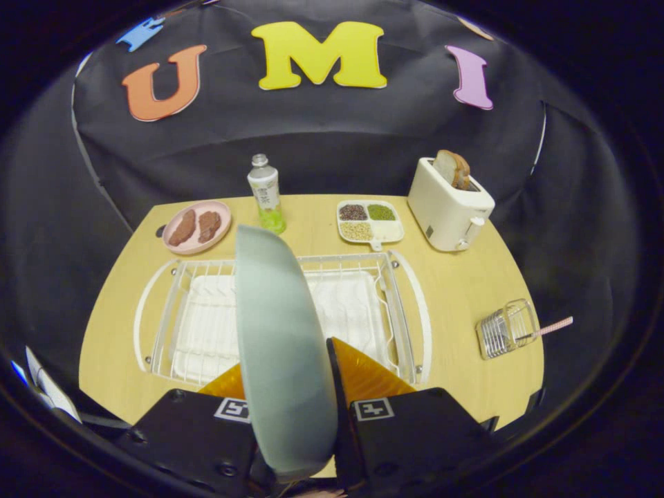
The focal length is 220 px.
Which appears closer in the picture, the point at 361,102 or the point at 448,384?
the point at 448,384

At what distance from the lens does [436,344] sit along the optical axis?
14.08 inches

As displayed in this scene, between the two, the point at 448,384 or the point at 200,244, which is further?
the point at 200,244

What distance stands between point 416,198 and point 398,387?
56.4 cm

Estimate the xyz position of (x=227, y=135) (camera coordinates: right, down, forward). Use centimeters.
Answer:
(-29.8, -39.4, 52.5)

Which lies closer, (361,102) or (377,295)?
(377,295)

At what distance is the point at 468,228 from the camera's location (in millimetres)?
438

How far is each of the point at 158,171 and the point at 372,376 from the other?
882 mm

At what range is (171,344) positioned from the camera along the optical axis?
0.304 m

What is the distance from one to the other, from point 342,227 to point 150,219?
2.133 feet

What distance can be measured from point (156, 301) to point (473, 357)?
0.706 m

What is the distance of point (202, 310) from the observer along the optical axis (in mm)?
371

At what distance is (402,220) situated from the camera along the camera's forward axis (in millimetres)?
591

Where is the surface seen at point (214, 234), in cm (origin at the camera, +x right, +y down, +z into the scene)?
(-29.6, -4.3, 50.6)

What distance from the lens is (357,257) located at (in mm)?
413

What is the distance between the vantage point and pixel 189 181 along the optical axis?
0.629 metres

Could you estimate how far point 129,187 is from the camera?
0.573m

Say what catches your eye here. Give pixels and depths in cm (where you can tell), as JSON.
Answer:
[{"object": "wooden table", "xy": [456, 277], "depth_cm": 47.0}, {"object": "small wire basket", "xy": [508, 328]}, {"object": "white wire dish rack", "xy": [407, 311]}]
